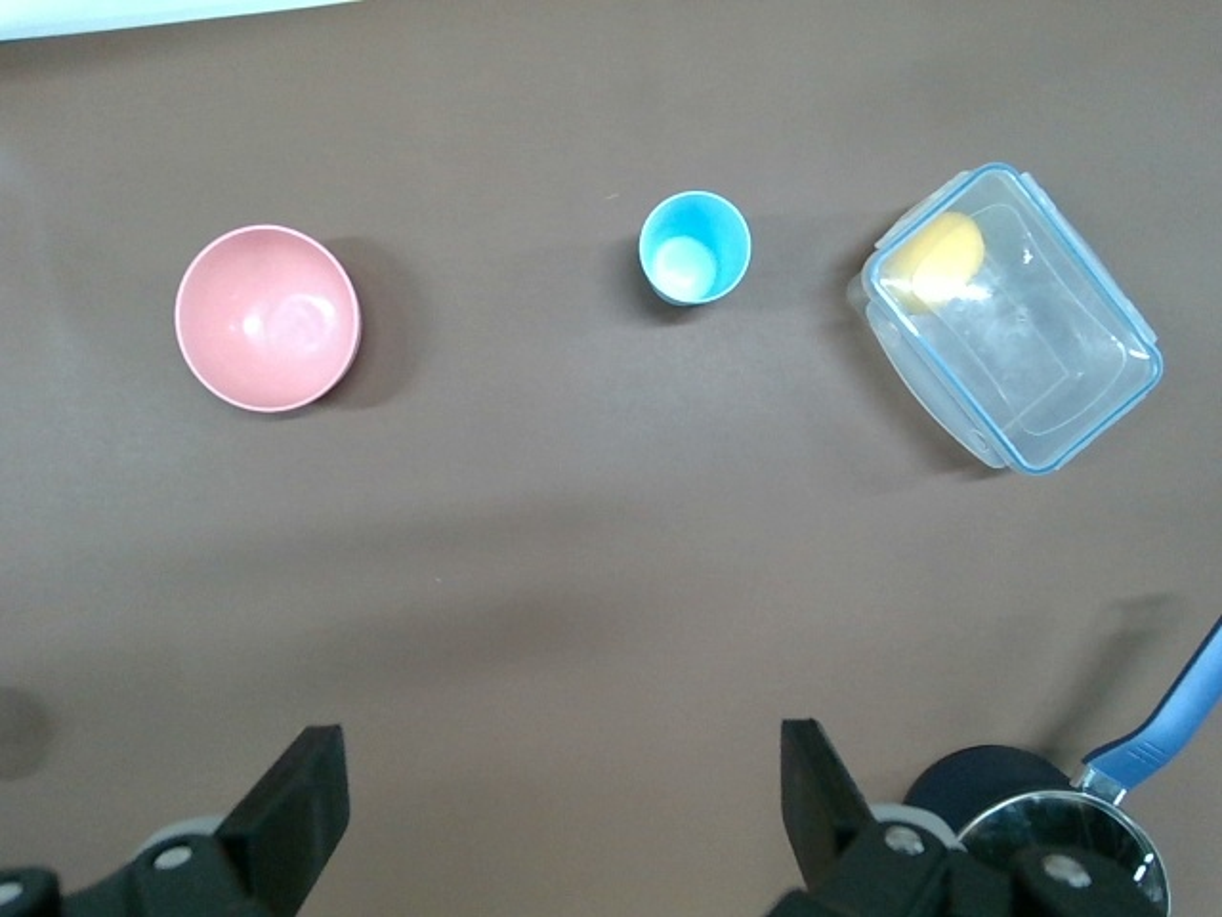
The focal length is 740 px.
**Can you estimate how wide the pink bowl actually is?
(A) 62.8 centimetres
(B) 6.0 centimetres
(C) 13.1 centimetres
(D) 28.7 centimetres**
C

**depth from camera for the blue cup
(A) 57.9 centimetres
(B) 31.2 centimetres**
A

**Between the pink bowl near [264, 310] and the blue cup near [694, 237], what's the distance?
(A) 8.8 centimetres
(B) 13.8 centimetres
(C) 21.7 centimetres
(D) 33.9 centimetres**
D

